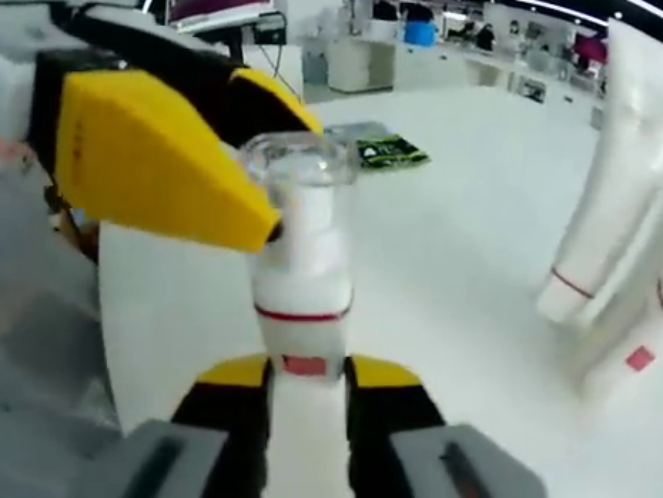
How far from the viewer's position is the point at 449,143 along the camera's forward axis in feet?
1.253

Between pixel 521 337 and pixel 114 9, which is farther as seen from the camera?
pixel 521 337

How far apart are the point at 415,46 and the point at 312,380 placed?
312.9cm

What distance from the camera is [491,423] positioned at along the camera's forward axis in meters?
0.123

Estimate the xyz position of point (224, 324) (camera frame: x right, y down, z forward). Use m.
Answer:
(-0.064, 0.047, 0.170)

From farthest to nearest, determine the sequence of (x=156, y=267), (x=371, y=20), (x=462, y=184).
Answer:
1. (x=371, y=20)
2. (x=462, y=184)
3. (x=156, y=267)

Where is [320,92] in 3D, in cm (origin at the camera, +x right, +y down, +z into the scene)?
(-11.5, -199.6, 344.5)

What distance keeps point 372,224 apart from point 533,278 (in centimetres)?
14.3

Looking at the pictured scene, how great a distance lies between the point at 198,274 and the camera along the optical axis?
0.653 feet

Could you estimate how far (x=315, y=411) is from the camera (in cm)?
13.4

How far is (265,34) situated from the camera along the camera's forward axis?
3.651m

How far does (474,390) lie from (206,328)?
0.525ft

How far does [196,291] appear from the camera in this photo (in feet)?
0.614

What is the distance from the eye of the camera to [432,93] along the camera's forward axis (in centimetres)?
62.1

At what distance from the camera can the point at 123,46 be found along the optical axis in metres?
0.073

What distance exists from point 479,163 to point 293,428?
35.4 cm

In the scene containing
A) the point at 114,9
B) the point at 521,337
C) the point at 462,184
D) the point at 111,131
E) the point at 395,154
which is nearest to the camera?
the point at 111,131

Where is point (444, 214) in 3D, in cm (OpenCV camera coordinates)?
(10.2, -2.9, 25.5)

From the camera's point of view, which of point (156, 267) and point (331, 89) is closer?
point (156, 267)

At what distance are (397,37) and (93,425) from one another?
11.753ft

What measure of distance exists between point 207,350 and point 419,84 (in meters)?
3.038

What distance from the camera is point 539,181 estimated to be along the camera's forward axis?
311 millimetres

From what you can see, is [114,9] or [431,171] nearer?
[114,9]
